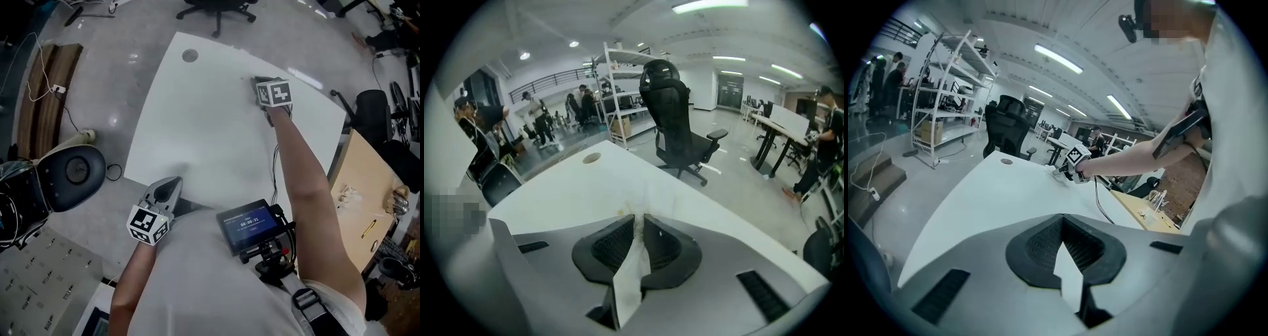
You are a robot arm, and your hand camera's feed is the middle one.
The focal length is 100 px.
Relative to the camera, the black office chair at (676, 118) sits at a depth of 0.53 metres.
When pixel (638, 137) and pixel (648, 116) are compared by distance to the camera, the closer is pixel (638, 137).
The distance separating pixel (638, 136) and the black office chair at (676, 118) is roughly 1.92 metres.
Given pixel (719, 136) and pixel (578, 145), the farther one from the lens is pixel (578, 145).
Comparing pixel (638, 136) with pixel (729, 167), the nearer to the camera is pixel (729, 167).
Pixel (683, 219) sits 0.12 metres from the camera.
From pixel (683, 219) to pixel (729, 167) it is 1.70 metres.
